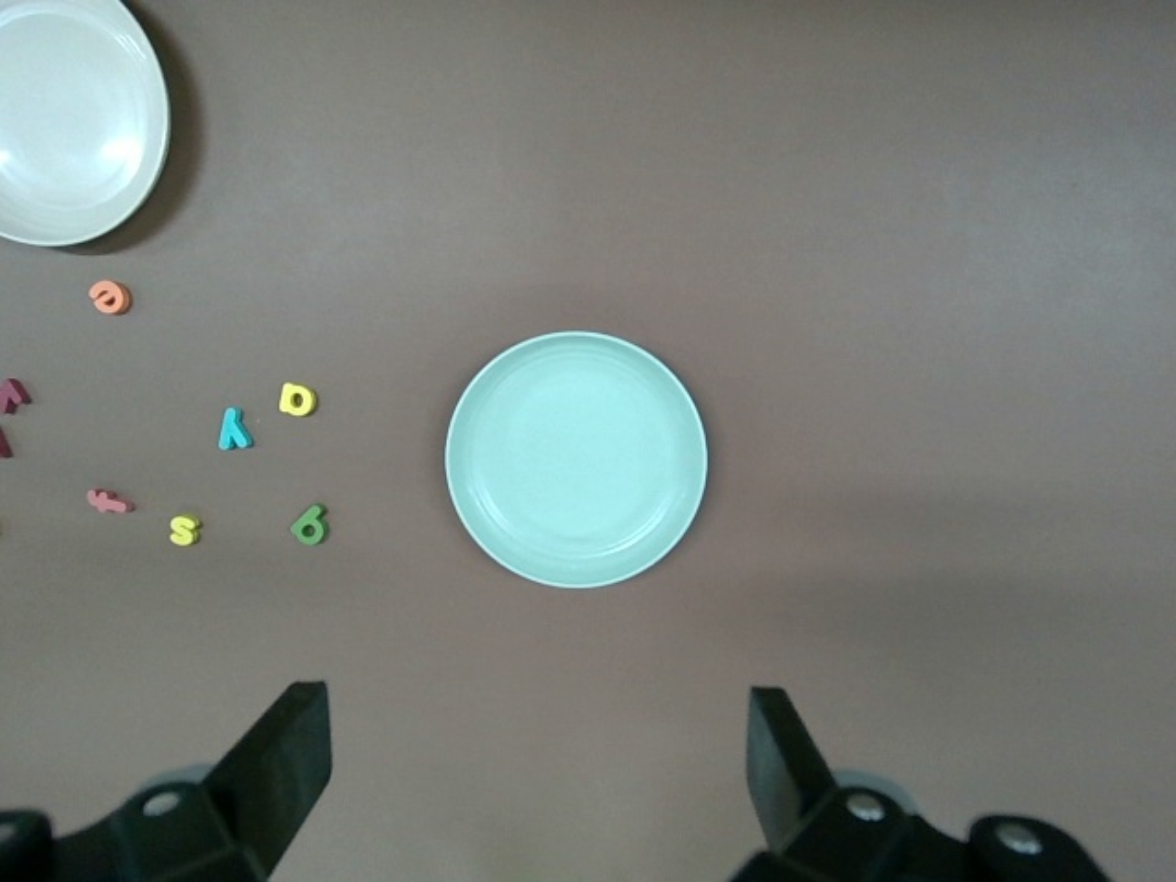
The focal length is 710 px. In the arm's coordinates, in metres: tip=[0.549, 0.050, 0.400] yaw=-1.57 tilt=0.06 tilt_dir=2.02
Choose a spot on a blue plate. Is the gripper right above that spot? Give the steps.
Blue plate: pixel (577, 440)
Spot straight below the gripper: (601, 447)
Gap right in the image ~ -0.018 m
Gap up in the image ~ 0.006 m
Image right, in the arm's axes = (cos(yaw), sin(yaw)) = (cos(-1.57), sin(-1.57)) = (0.001, -1.000)
Image up, in the arm's axes = (-sin(yaw), cos(yaw)) = (1.000, 0.001)
Move = gap right * image right + gap up * image up = -0.018 * (0.001, -1.000) + 0.006 * (1.000, 0.001) = (0.006, 0.018) m
New position = tip + move = (0.549, 0.050) + (0.006, 0.018) = (0.555, 0.068) m
Distance to move = sqrt(0.006**2 + 0.018**2) = 0.019 m
Lined up (within 0.02 m)? 0.019 < 0.02, so yes
